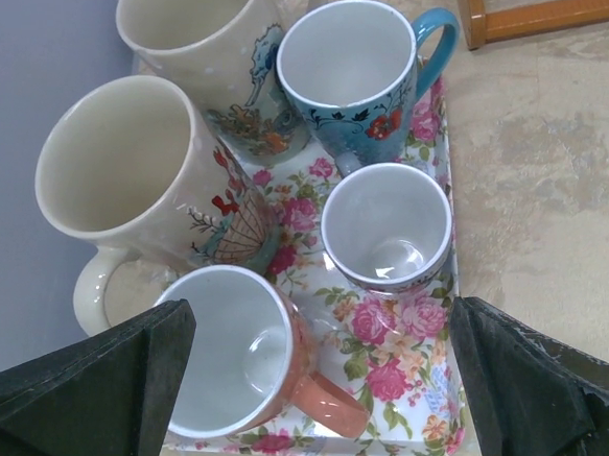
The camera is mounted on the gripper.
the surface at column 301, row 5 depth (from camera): 43.3 cm
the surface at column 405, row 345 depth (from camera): 29.0 cm
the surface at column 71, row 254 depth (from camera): 39.2 cm
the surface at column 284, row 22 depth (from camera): 28.5 cm
